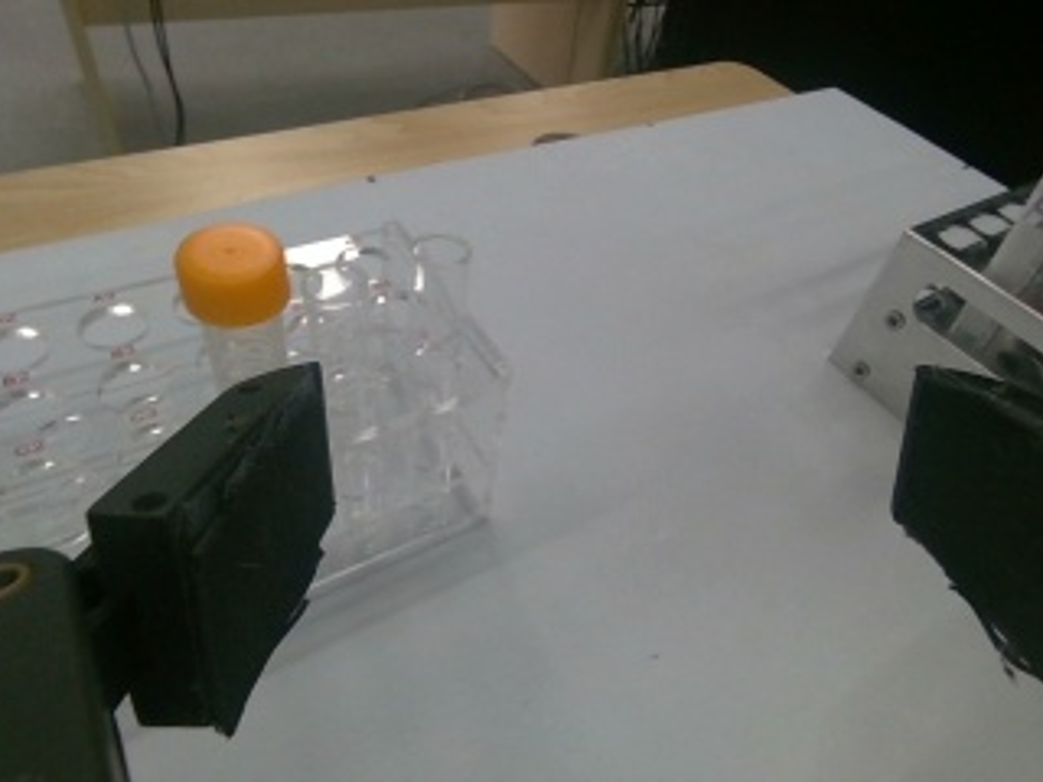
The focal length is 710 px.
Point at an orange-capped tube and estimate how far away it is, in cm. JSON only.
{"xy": [233, 259], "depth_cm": 13.8}
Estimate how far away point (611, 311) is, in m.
0.336
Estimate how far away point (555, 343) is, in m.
0.316
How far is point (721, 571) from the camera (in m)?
0.247
